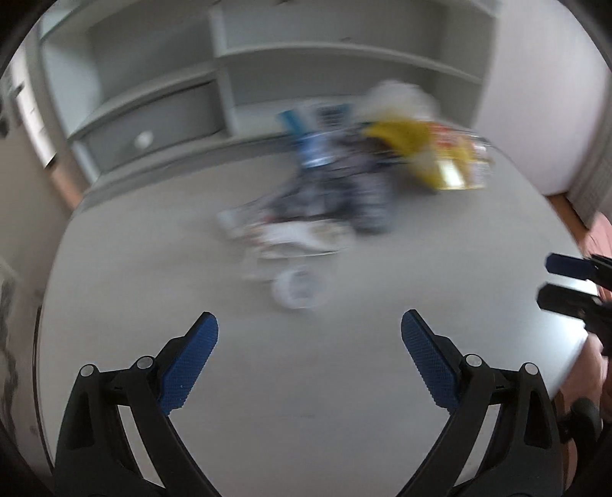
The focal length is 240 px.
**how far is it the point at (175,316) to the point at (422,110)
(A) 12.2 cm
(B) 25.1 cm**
(B)

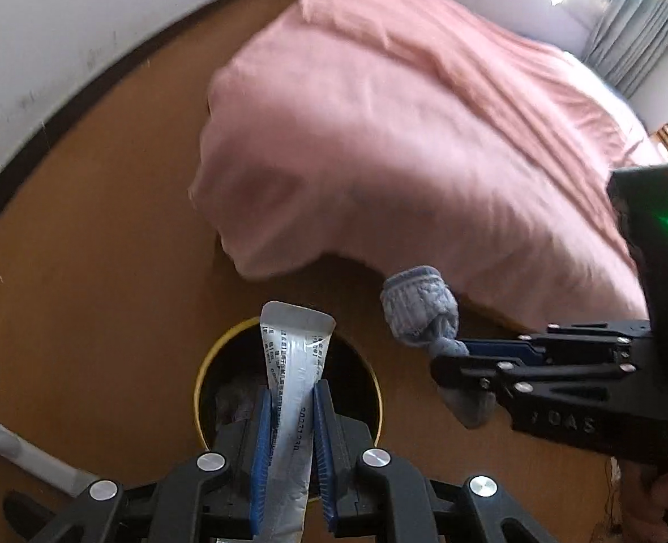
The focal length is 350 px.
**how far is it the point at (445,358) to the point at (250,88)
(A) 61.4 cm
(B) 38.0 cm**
(B)

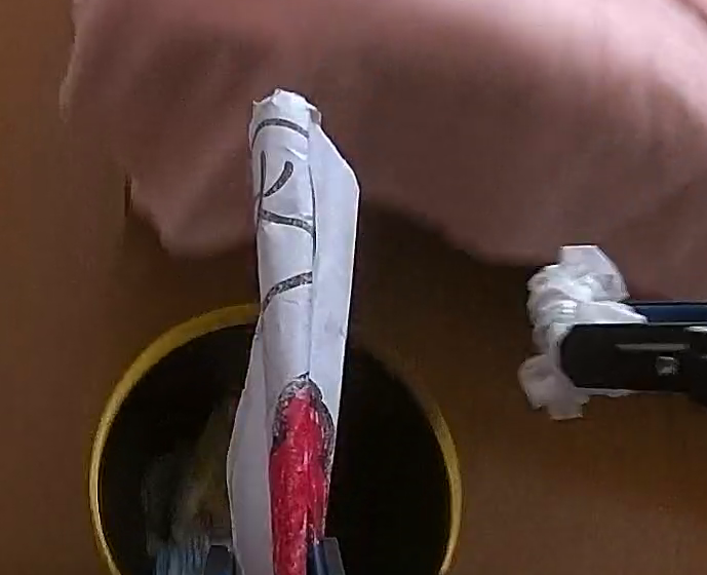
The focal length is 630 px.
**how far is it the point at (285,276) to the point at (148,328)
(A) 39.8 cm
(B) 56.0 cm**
(B)

